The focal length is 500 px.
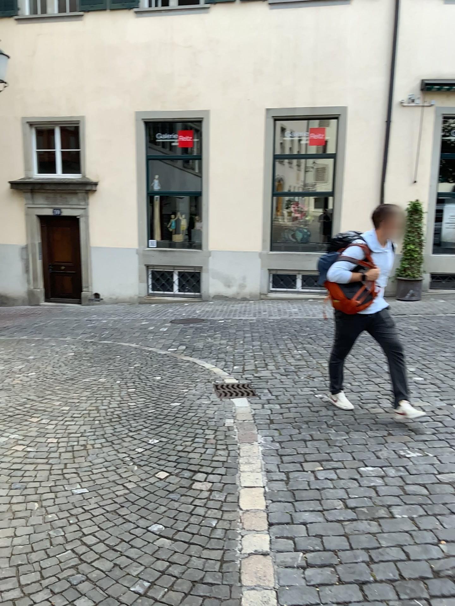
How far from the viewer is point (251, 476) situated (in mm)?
3111

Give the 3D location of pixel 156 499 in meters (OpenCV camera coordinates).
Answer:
(-0.40, 1.11, 2.81)

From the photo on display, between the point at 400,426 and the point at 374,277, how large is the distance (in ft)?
3.84

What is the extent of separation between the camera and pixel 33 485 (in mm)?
2947

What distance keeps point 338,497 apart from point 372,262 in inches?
74.0

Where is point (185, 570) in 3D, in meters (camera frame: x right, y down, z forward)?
(-0.19, 1.19, 2.21)

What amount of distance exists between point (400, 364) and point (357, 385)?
83 cm

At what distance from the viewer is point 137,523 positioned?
257 cm

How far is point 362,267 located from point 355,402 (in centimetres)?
123

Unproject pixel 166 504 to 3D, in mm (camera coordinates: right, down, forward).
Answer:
(-343, 1114, 2762)

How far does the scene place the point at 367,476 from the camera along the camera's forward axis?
3061 mm

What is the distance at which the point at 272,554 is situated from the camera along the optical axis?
91.0 inches

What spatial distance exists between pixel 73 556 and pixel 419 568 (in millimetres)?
1533

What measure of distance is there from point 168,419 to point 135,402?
0.53 metres

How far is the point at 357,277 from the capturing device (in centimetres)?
392

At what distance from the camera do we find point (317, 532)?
8.09ft

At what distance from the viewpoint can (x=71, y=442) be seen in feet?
11.8

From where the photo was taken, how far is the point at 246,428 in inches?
154
